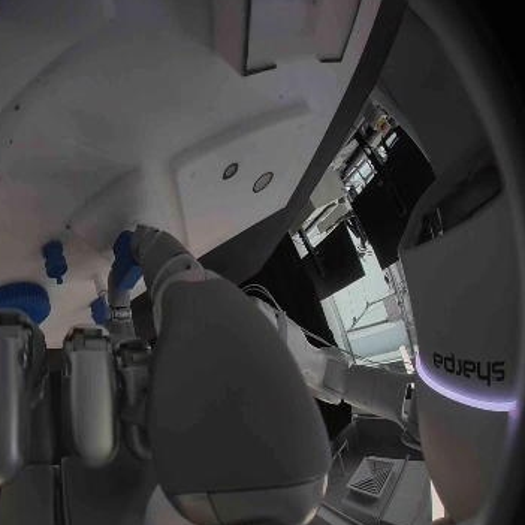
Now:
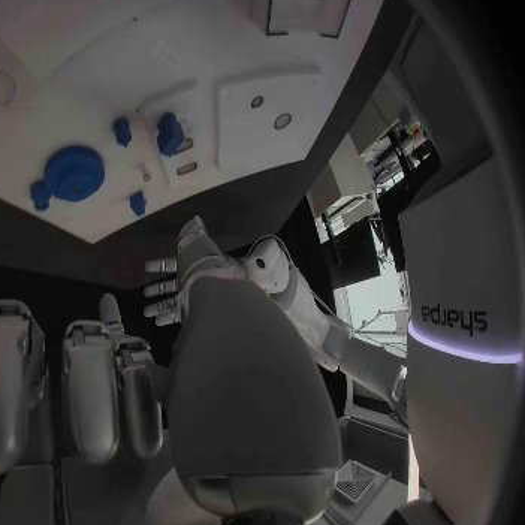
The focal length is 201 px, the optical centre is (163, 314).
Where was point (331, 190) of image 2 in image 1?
[303, 206]
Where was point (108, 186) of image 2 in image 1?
[58, 306]
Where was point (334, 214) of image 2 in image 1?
[310, 227]
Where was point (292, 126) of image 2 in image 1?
[274, 183]
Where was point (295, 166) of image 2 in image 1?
[276, 215]
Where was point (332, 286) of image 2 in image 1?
[319, 297]
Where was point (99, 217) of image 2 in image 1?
[60, 328]
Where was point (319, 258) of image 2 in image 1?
[301, 274]
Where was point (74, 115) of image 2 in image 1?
out of view
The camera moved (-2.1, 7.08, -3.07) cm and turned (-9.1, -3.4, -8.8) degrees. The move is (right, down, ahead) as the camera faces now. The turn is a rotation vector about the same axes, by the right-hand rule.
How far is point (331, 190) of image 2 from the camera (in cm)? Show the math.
Same point in image 1: (303, 206)
Lens distortion: too large to triangulate
Depth by eye ≈ 92.8 cm
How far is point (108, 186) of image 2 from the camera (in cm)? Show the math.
Same point in image 1: (58, 306)
Lens distortion: too large to triangulate
Depth by eye ≈ 21.7 cm
